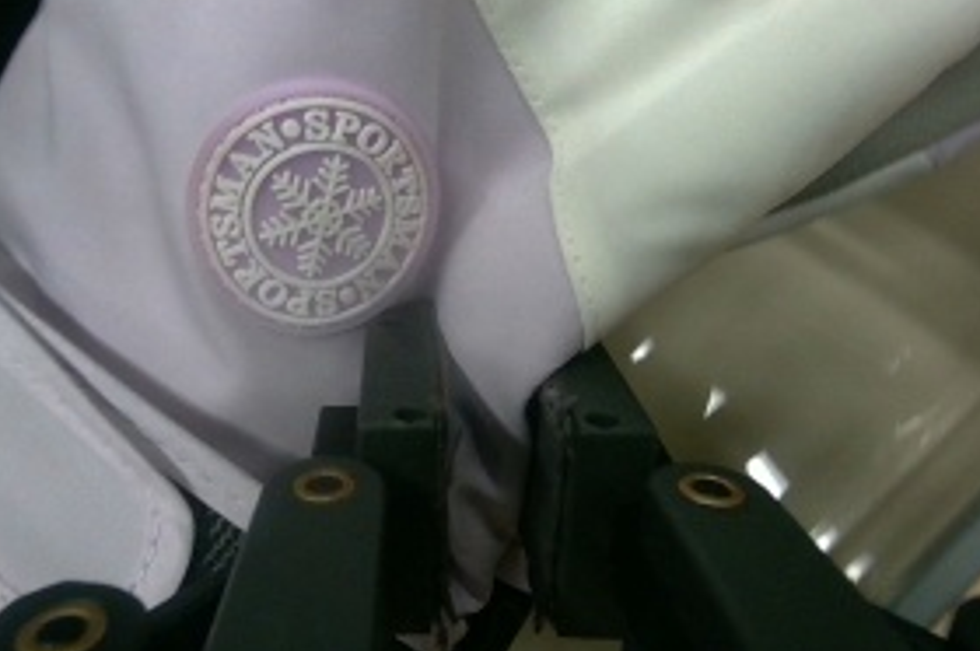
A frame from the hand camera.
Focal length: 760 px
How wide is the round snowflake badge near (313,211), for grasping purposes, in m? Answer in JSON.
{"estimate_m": 0.027}
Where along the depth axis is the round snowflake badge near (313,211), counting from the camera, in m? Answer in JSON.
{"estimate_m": 0.087}
